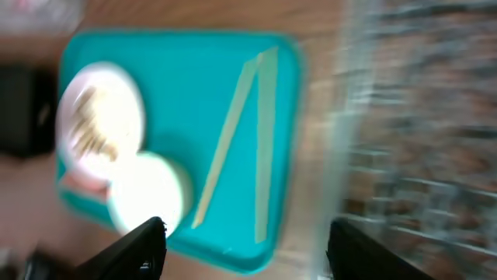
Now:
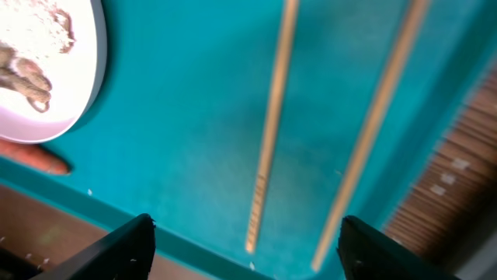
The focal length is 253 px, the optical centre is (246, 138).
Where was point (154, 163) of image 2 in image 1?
hidden
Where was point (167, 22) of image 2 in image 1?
[176, 109]
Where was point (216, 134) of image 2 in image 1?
[202, 160]
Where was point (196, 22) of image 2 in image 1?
[189, 106]
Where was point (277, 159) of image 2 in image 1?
[234, 169]
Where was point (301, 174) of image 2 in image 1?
[247, 176]
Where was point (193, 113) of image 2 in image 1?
[191, 151]
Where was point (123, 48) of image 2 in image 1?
[157, 123]
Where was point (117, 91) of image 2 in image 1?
[154, 145]
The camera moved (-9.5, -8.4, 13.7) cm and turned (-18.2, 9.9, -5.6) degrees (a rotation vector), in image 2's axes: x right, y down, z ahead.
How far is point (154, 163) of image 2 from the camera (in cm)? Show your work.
In image 1: hidden, so can't triangulate
Depth ~ 21.3 cm
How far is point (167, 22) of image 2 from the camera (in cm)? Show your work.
In image 1: (176, 109)
Lens distortion: small
Corrected for the turn = (176, 109) rotated by (18.2, -9.9, 5.6) degrees = (124, 5)
Shift in x = 124 - 167 = -43 px
Pixels from centre = 124 - 246 = -122 px
Depth = (focal length * move right - pixels from centre * move ahead) / shift = (253 * (-9.5) - (-122) * 13.7) / (-43) = (-2403.5 - (-1671.4)) / (-43) = -732.1 / (-43) = 17.0 cm
